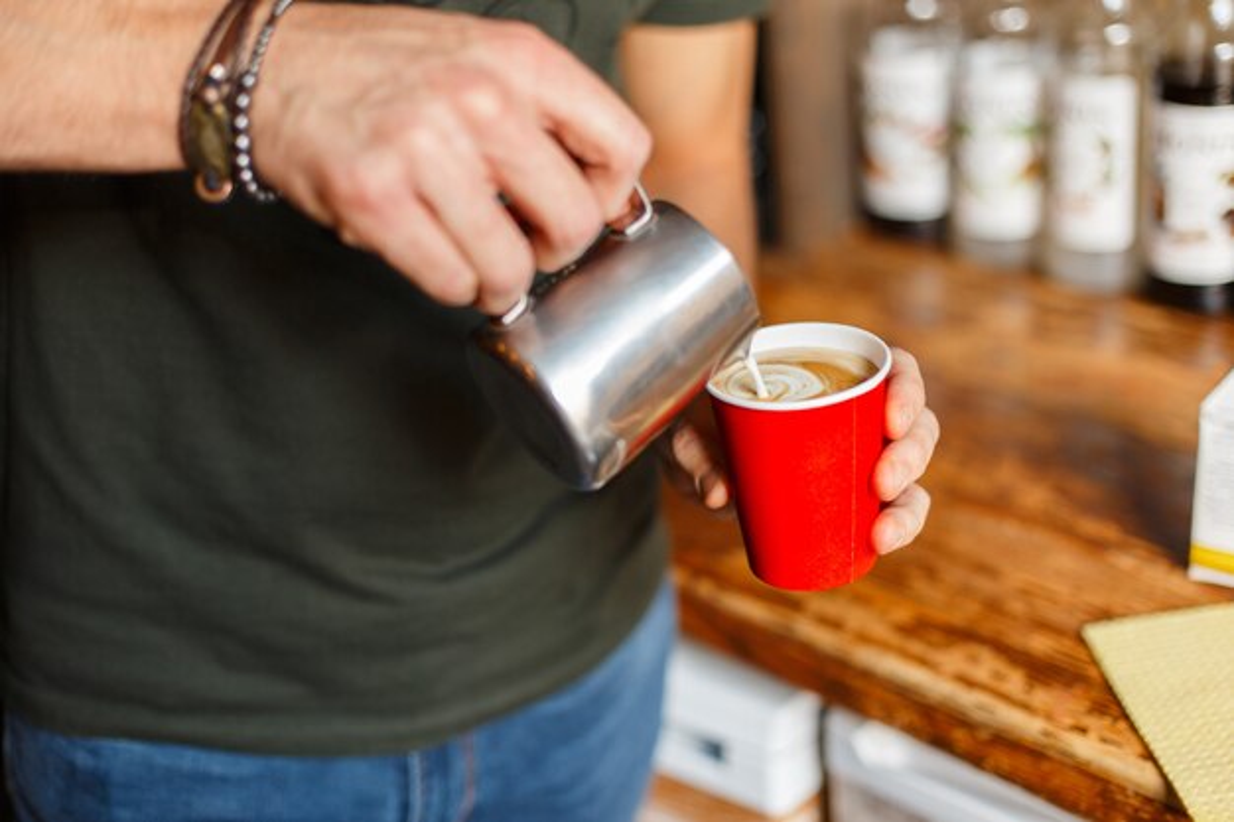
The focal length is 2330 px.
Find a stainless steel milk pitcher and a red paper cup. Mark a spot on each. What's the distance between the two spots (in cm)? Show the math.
Stainless steel milk pitcher: pixel (614, 342), depth ≈ 82.5 cm
Red paper cup: pixel (809, 466), depth ≈ 88.6 cm
Offset in the image plane ≈ 8.7 cm
Depth offset = 88.6 − 82.5 = 6.1 cm
Distance = √(offset in the image plane² + depth offset²) = √(8.7² + 6.1²) = 10.6 cm
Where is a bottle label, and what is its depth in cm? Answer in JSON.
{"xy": [998, 150], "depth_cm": 147.2}
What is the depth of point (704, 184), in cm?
122.6
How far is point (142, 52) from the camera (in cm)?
81.4
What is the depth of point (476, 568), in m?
1.038
